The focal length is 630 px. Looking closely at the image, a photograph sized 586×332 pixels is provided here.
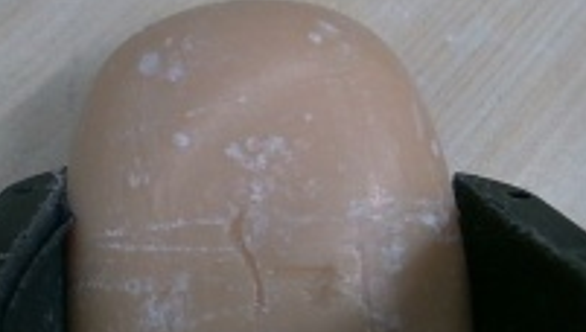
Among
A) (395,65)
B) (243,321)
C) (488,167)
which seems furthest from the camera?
(488,167)

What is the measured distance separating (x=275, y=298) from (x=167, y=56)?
36 millimetres

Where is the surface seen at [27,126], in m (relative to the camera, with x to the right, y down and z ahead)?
(-0.051, -0.008, 0.115)

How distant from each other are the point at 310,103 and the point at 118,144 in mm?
26

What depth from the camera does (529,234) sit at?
0.083 m

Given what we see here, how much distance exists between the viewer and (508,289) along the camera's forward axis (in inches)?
3.38

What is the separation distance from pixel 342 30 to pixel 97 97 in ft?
0.121

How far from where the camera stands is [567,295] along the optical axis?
75 millimetres

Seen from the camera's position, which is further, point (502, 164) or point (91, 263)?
point (502, 164)

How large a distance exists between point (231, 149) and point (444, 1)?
8.7 cm

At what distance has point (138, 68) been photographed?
0.087 meters

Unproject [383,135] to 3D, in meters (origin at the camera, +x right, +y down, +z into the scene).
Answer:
(0.012, -0.004, 0.088)

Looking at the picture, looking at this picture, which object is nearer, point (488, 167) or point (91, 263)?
point (91, 263)

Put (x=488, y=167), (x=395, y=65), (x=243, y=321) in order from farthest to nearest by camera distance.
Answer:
(x=488, y=167) → (x=395, y=65) → (x=243, y=321)

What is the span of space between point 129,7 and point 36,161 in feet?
0.122

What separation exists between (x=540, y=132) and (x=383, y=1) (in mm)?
46

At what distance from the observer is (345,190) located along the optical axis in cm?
8.3

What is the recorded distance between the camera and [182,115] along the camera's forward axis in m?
0.082

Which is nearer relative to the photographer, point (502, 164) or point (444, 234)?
point (444, 234)

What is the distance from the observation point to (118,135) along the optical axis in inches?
3.28

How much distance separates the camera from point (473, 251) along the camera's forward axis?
0.308 feet

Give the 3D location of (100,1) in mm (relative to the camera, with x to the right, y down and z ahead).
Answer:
(-39, -34, 125)

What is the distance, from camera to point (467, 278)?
0.306 ft
